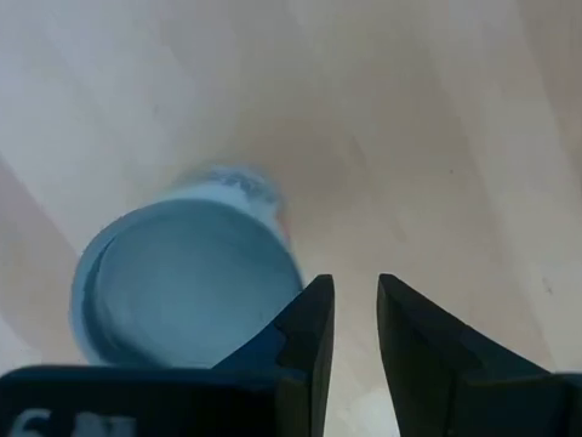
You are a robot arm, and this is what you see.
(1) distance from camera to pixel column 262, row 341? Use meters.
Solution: Its depth is about 0.067 m.
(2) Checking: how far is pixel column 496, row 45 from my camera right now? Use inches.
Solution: Looks like 7.0 in.
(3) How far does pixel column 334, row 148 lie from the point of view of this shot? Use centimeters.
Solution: Estimated at 18.6 cm.
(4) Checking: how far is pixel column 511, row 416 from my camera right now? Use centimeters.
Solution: Somewhere near 4.3 cm.
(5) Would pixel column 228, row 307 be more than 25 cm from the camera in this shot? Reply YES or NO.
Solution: NO
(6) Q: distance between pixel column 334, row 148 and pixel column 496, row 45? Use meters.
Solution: About 0.091 m, straight-line.
